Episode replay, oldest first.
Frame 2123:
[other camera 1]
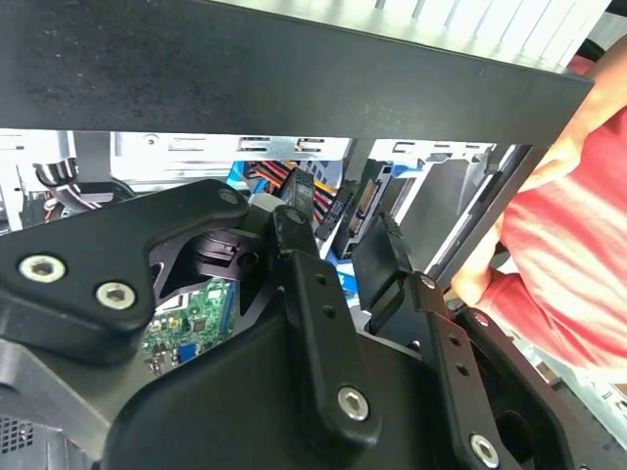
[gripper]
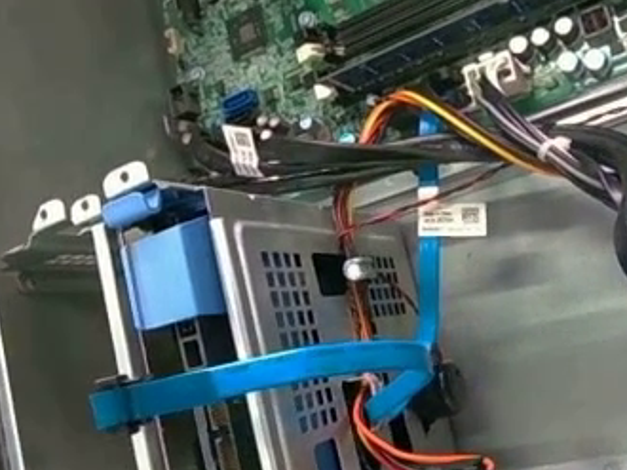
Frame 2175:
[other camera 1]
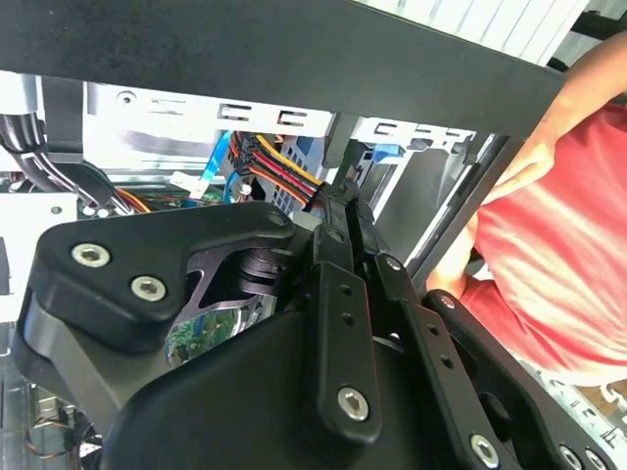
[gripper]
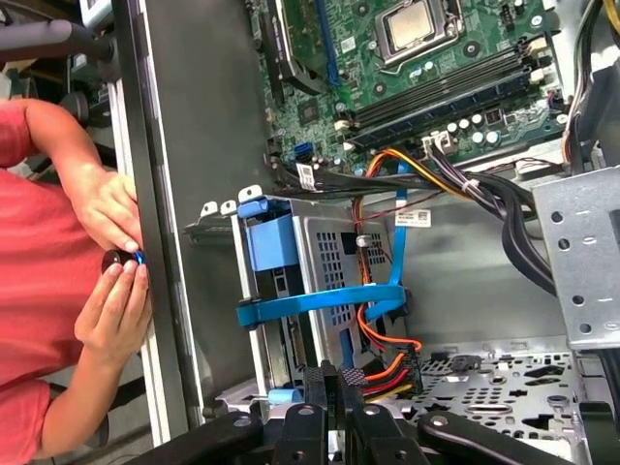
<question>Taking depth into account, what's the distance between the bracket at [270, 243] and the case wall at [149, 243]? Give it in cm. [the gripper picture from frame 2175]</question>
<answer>Approximately 8.6 cm.</answer>
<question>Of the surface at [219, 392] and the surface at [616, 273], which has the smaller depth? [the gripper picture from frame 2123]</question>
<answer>The surface at [219, 392].</answer>
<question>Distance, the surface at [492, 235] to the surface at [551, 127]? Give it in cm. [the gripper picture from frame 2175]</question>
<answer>Approximately 8.7 cm.</answer>
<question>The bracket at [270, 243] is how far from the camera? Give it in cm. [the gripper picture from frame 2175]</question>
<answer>Approximately 21.6 cm.</answer>
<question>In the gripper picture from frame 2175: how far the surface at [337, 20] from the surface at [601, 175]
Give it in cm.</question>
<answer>Approximately 29.5 cm.</answer>
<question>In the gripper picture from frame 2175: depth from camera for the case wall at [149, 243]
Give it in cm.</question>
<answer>Approximately 24.5 cm.</answer>
